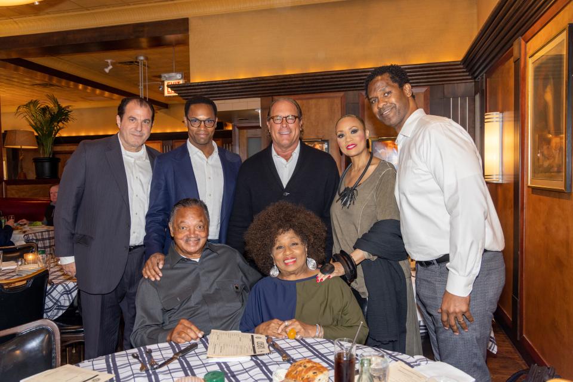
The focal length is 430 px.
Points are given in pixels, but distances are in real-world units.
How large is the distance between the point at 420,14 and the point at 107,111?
12044 mm

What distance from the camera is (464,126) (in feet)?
19.6

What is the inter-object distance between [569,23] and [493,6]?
2475mm

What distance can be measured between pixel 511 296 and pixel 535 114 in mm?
1976

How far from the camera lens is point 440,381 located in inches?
54.2

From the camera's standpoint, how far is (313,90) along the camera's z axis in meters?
6.31

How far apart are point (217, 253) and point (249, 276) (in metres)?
0.26

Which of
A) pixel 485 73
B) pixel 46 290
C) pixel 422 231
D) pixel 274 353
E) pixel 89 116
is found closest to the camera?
pixel 274 353

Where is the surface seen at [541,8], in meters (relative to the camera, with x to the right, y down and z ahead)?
(1.89, -1.35, 3.16)

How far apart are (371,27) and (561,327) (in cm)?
466

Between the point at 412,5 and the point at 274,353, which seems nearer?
the point at 274,353

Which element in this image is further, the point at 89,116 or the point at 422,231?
the point at 89,116

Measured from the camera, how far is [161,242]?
273 cm

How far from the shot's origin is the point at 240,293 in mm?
2494

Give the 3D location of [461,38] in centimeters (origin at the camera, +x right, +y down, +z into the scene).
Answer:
(243, -212, 593)

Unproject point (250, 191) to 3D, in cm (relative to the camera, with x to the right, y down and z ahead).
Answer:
(-24, 1, 286)

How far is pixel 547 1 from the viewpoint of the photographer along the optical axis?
9.88ft

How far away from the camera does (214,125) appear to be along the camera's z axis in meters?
3.04

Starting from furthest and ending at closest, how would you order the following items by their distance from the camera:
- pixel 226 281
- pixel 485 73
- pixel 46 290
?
pixel 485 73, pixel 46 290, pixel 226 281

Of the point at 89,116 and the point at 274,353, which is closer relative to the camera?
the point at 274,353

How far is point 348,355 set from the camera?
1.29 metres

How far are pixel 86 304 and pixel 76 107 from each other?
14103 millimetres

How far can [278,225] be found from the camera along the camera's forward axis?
7.83ft
